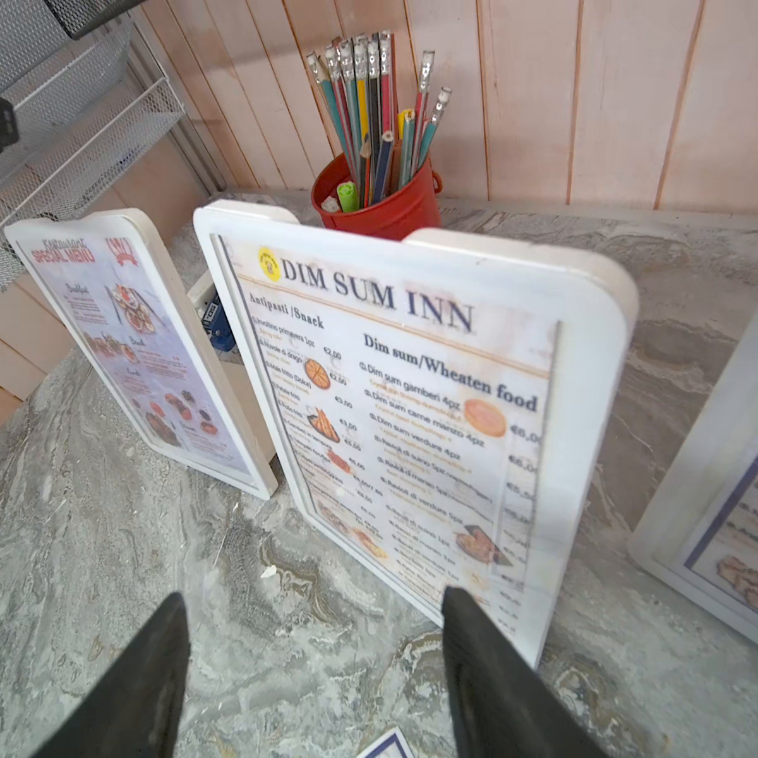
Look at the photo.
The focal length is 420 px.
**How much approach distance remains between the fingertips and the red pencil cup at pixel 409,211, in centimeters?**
roughly 27.1 cm

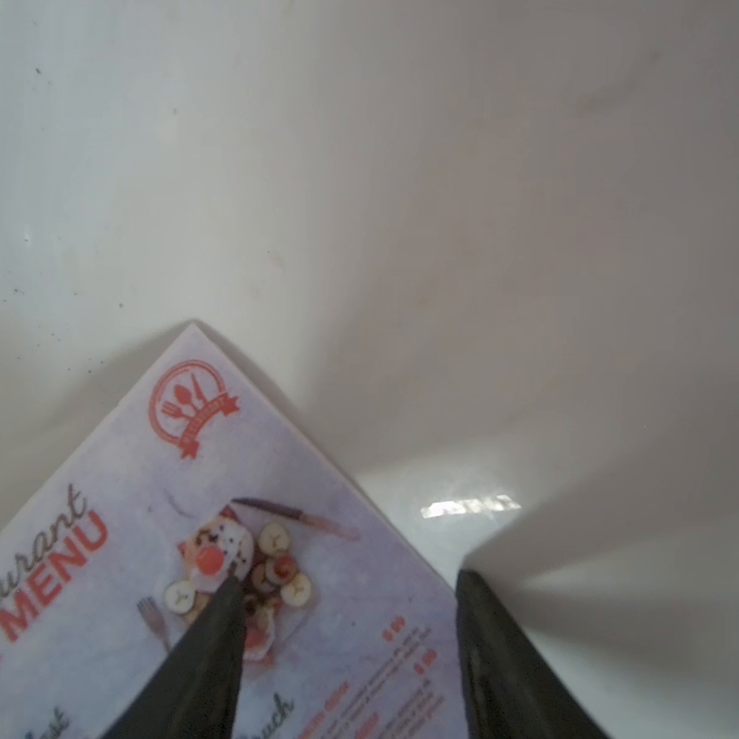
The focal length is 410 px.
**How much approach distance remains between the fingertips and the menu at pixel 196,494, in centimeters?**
roughly 1.6 cm

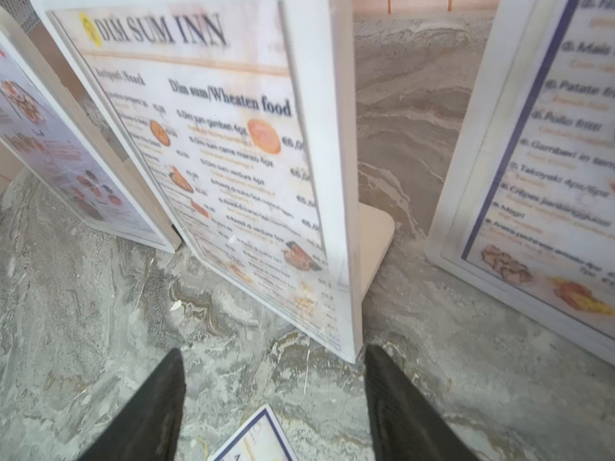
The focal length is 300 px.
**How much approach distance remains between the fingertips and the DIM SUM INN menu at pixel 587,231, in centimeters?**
roughly 5.0 cm

